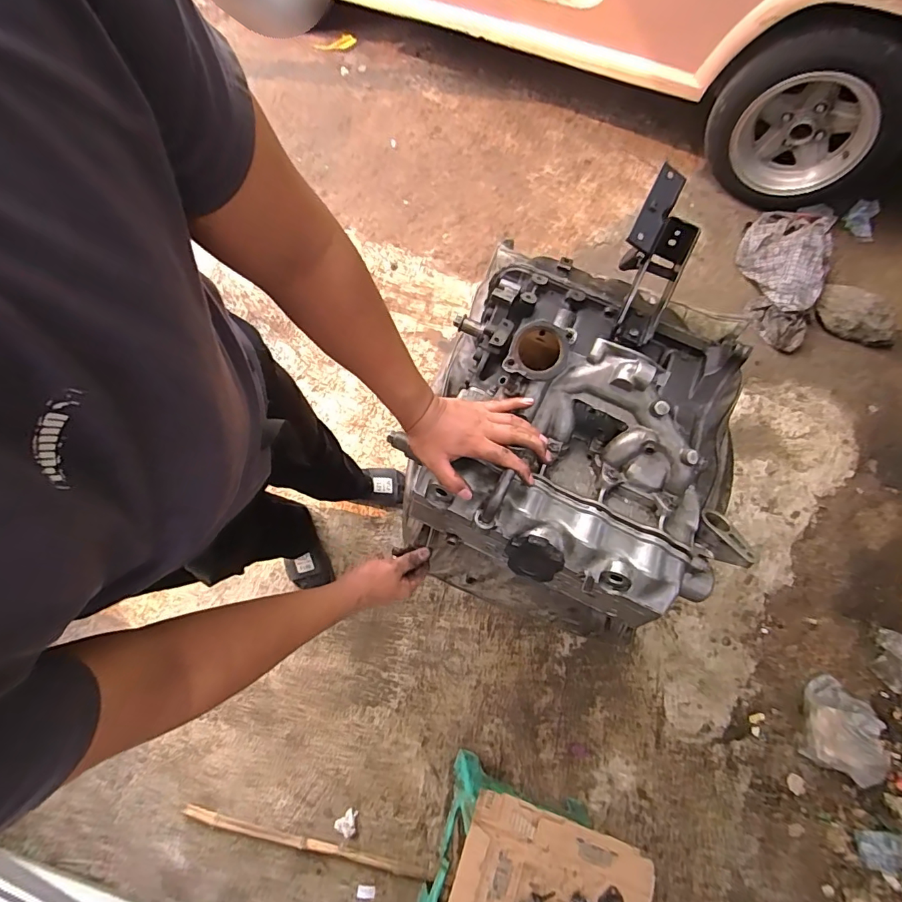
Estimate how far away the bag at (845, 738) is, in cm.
110.6
